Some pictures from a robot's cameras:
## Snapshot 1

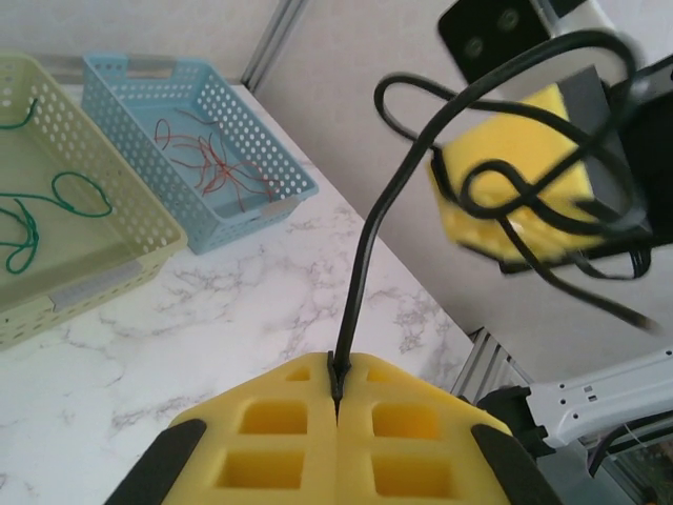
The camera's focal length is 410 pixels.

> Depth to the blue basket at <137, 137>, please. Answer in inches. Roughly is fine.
Its depth is about 20 in.
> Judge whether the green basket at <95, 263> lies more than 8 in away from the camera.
yes
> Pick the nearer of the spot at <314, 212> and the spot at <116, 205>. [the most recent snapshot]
The spot at <116, 205> is closer to the camera.
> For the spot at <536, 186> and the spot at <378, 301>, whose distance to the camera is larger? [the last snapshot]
The spot at <378, 301>, it's more distant.
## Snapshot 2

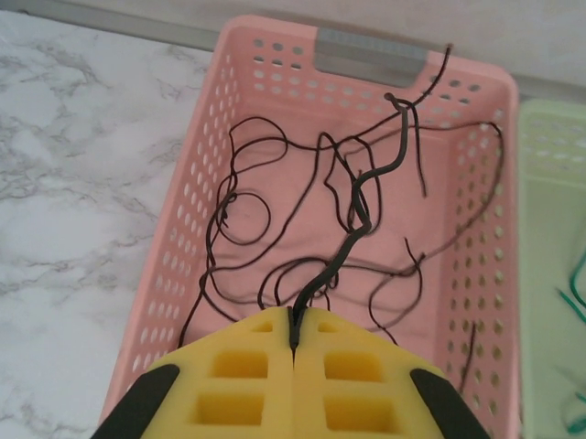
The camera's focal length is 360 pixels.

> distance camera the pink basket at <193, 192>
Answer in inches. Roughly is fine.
Maybe 9 in.
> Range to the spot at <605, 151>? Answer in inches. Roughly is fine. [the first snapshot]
I'd say 5 in.
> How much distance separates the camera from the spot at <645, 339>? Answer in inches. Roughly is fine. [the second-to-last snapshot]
It's 27 in away.
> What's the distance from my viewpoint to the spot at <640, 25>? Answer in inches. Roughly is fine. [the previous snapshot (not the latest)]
It's about 22 in away.
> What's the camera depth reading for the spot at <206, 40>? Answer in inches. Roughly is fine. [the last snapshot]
Close to 13 in.
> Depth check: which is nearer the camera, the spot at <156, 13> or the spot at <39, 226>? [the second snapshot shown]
The nearer one is the spot at <39, 226>.
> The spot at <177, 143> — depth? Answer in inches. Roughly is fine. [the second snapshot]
Depth: 12 in.
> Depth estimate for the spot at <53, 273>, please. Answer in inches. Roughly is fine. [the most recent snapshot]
Estimated at 11 in.
